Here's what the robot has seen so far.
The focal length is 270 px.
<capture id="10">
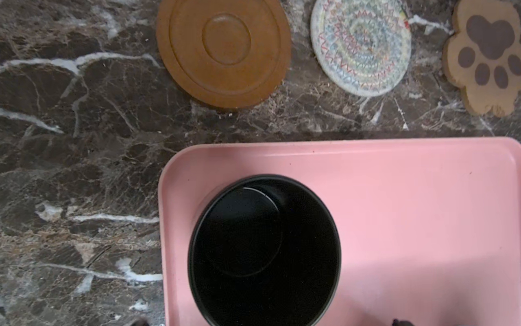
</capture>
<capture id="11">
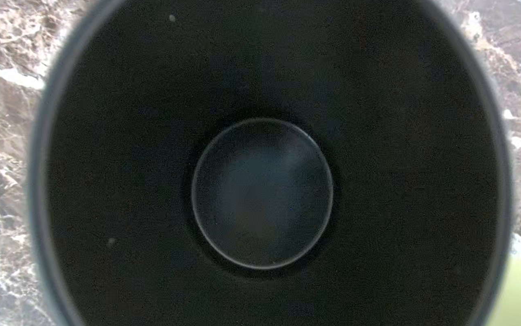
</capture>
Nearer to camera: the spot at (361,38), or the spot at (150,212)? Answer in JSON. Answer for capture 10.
{"result": "spot at (150,212)"}
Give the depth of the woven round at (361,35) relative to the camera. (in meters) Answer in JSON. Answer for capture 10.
{"result_m": 0.263}
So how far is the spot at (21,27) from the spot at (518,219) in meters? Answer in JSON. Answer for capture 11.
{"result_m": 0.321}
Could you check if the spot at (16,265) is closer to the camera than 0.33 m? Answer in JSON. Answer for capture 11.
{"result": true}
